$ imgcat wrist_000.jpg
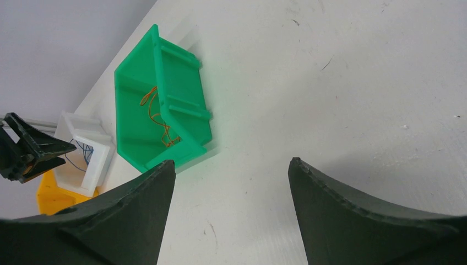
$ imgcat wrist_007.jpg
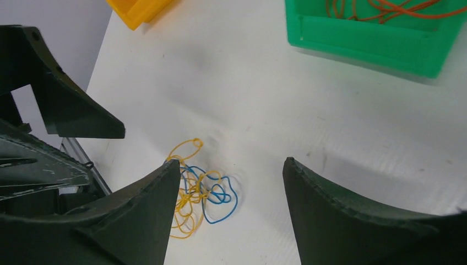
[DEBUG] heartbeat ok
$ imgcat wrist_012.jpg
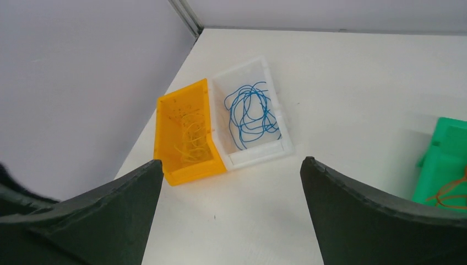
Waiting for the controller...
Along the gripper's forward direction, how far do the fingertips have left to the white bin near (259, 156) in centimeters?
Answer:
14.7 cm
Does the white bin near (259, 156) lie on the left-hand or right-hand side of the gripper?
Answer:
right
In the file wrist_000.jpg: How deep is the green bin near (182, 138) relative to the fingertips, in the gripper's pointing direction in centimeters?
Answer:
9.6 cm
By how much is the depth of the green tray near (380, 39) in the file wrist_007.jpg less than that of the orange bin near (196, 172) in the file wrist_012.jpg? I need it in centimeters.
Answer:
26.9 cm
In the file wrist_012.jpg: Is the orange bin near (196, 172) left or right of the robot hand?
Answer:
left
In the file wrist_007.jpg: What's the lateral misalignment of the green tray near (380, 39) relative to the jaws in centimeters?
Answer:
right by 10.5 cm
